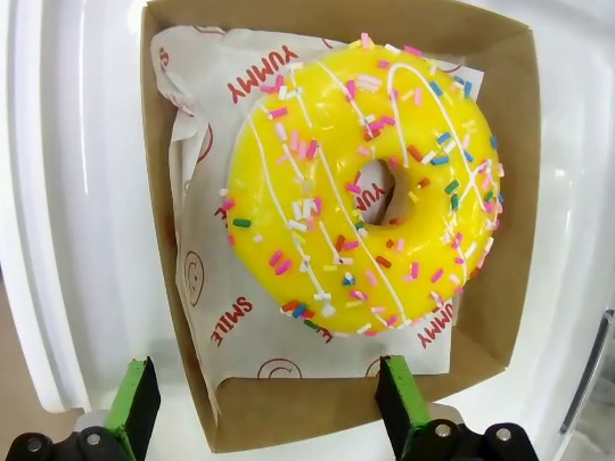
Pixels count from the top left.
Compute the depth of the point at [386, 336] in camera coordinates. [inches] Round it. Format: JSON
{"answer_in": 6}

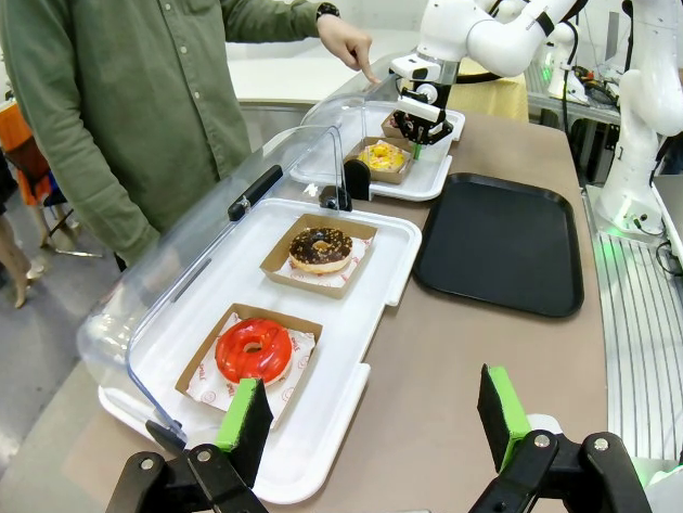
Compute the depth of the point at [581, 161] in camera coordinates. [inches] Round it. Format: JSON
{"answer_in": 79}

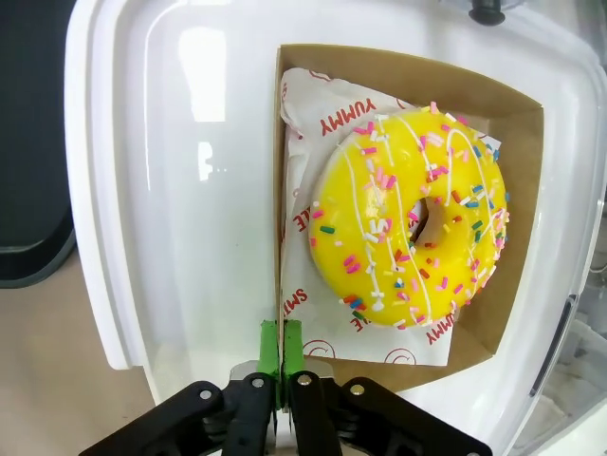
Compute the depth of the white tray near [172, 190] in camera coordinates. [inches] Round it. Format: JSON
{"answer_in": 6}

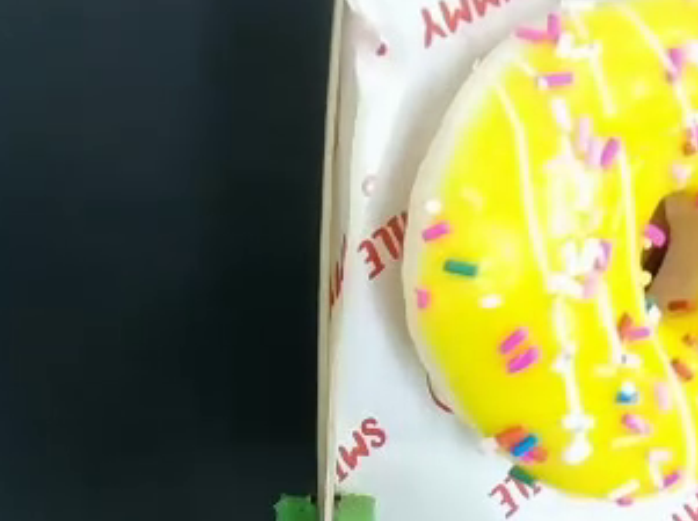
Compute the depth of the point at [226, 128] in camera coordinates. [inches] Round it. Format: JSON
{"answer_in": 8}

